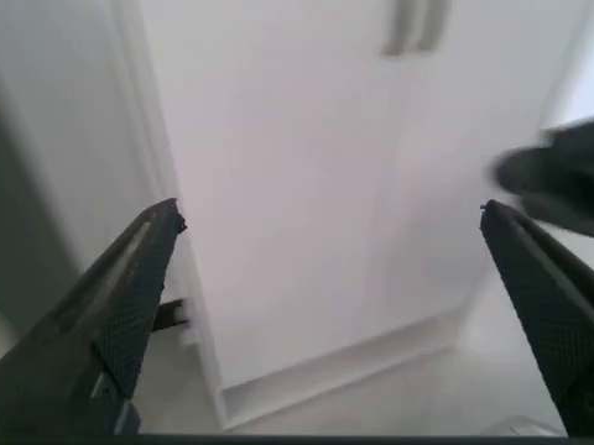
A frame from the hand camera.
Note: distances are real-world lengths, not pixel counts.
The spot at pixel (553, 200) and the spot at pixel (67, 265) are 62.5cm apart.
The depth of the spot at pixel (69, 72) is 45.6cm.
The spot at pixel (125, 195) has a depth from the camera of 56.6cm.
The range from the camera to the spot at pixel (407, 404) is 69.0cm.
In camera coordinates, the spot at pixel (553, 200) has a depth of 37.1cm.
Along the camera's viewing axis, the spot at pixel (116, 95) is 49.1cm out.
The depth of the spot at pixel (83, 45) is 44.7cm.
The z-distance from the camera to the spot at pixel (67, 265) is 59.2cm.
